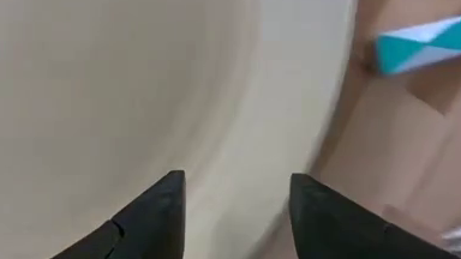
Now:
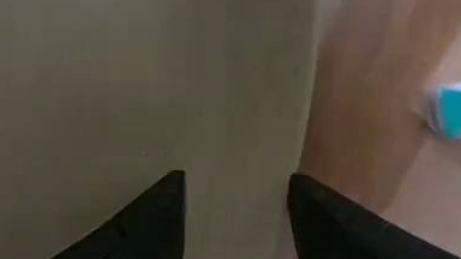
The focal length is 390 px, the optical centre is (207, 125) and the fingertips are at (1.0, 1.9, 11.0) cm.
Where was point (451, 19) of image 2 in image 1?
out of view
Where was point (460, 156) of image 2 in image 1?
[395, 92]
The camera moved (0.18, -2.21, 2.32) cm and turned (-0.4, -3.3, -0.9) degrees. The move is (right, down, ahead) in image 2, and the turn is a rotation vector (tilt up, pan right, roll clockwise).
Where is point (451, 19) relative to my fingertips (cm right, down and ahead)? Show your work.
Same point in image 1: out of view, so can't triangulate
Depth by eye ≈ 11.9 cm
Right of the camera = (x - centre x) · depth / focal length = (451 - 207) · 11.9 / 390 = 7.4 cm
Down from the camera = (y - centre y) · depth / focal length = (19 - 125) · 11.9 / 390 = -3.2 cm
From the fingertips = (right, down, depth) - fingertips = (7.4, -3.2, 11.9) - (1.0, 1.9, 11.0) = (6.4, -5.1, 0.9) cm
If I closed now, would that point be between the fingertips? no
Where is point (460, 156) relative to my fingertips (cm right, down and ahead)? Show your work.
Same point in image 1: (395, 92)
Lens distortion: small
Without the rotation = (395, 92) rotated by (0.4, 3.3, 0.9) degrees = (424, 91)
Disparity in y = 91 - 156 = -65 px
Pixels from centre = 91 - 125 = -34 px
Depth = (focal length · move down - pixels from centre · move ahead) / disparity = (390 · (-2.21) - (-34) · 2.32) / (-65) = (-861.9 - (-78.88)) / (-65) = -783.02 / (-65) = 12.0 cm
Right of the camera = (x - centre x) · depth / focal length = (460 - 207) · 12.0 / 390 = 7.8 cm
Down from the camera = (y - centre y) · depth / focal length = (156 - 125) · 12.0 / 390 = 1.0 cm
From the fingertips = (right, down, depth) - fingertips = (7.8, 1.0, 12.0) - (1.0, 1.9, 11.0) = (6.8, -0.9, 1.0) cm
If I closed now, would that point be between the fingertips? no
